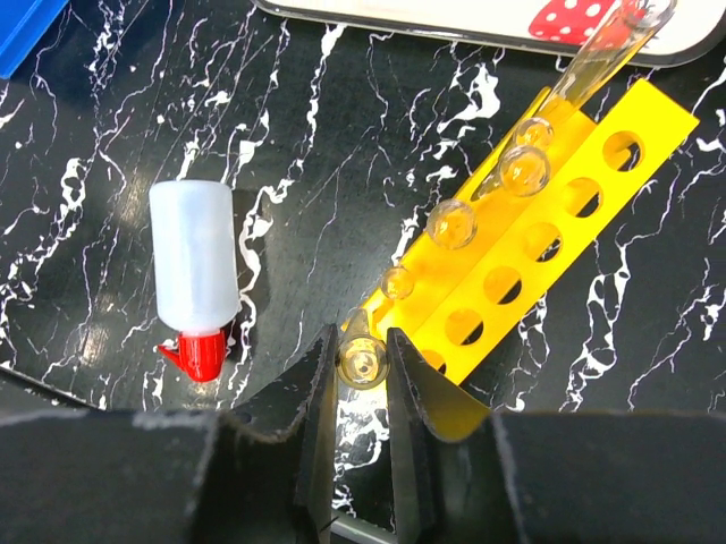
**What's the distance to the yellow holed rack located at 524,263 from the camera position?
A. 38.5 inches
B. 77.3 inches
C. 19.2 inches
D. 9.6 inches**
D

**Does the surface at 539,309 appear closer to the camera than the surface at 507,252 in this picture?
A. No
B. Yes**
A

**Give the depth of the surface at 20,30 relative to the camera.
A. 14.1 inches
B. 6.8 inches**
A

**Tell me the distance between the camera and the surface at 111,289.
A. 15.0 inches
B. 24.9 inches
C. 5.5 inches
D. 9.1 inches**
A

